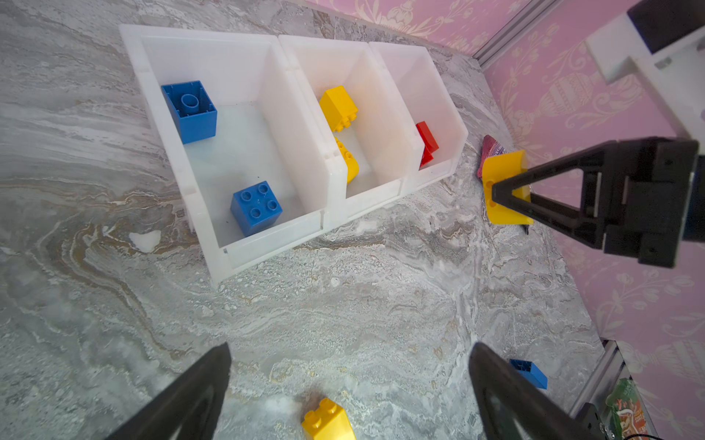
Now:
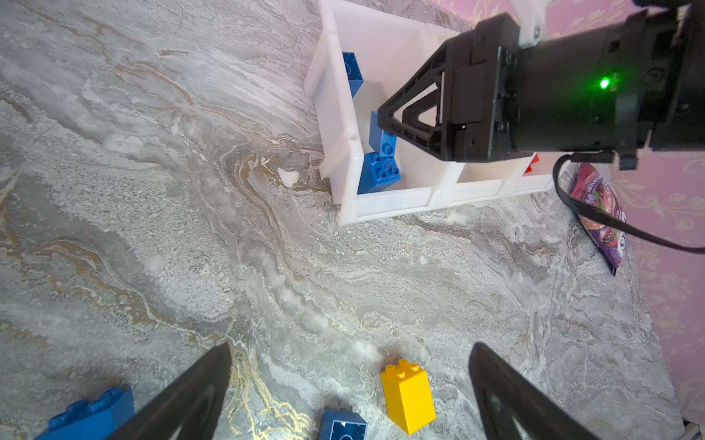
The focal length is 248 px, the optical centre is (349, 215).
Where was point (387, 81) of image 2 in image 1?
[260, 99]
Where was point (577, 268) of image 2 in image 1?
[494, 238]
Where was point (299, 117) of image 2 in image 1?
[152, 164]
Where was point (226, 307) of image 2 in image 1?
[74, 430]
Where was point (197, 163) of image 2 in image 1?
[0, 261]
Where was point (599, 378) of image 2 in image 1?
[527, 334]
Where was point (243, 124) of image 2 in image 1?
[69, 191]
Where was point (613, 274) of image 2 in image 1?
[526, 233]
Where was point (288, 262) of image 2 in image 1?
[160, 342]
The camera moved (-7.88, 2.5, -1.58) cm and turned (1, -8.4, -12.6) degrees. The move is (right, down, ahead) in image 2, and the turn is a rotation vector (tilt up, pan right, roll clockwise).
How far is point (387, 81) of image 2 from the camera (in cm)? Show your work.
Same point in image 1: (260, 99)
Lens distortion: small, but non-square pixels can throw off triangulation
Estimated depth ≈ 31.6 cm
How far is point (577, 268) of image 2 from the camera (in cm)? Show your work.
Same point in image 1: (494, 238)
Lens distortion: small
With the camera's turn undone = (494, 238) rotated by (-1, 8.4, 12.6) degrees = (538, 284)
Shift in x = 538 − 577 = -39 px
Pixels from centre = 538 − 349 = 189 px
Depth = (focal length × move right − pixels from centre × move ahead) ÷ shift = (248 × (-7.88) − 189 × (-1.58)) ÷ (-39) = (-1954.24 − (-298.62)) ÷ (-39) = -1655.62 ÷ (-39) = 42.5 cm
